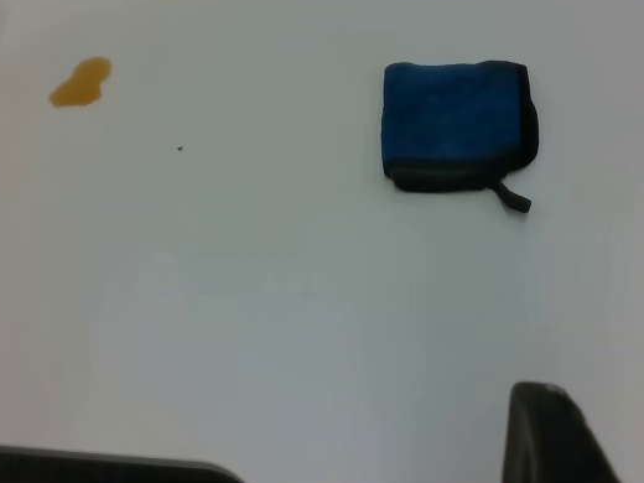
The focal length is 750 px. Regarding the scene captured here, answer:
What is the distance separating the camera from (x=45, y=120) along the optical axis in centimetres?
61.3

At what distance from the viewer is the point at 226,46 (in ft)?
2.125

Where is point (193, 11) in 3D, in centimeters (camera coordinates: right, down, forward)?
(-11.4, -20.6, 67.1)

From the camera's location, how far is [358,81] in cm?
62.1

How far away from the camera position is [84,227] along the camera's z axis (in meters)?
0.560

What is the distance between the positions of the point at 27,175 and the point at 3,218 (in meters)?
0.041

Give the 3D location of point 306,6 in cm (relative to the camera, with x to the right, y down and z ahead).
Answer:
(-1.4, -20.9, 66.9)

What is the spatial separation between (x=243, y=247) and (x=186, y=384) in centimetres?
10.8

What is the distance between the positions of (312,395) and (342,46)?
0.309m

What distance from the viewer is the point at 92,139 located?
602 millimetres

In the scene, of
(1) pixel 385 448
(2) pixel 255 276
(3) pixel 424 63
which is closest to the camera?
(1) pixel 385 448

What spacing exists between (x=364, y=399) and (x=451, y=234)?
0.452 ft

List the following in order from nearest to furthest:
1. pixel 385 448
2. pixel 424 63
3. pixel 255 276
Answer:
pixel 385 448, pixel 255 276, pixel 424 63

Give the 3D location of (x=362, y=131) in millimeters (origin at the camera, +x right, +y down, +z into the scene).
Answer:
(32, -87, 594)

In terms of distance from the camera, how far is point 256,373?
49.6 cm

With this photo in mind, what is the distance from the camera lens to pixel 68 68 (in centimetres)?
64.2

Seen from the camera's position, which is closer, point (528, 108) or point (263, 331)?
point (263, 331)

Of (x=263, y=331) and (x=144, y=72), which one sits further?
(x=144, y=72)

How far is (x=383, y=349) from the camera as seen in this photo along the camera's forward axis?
0.500m

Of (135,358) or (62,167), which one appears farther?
(62,167)

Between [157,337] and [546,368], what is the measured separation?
25.7 cm

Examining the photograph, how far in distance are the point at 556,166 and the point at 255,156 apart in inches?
8.98

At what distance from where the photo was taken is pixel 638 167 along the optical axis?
565 millimetres
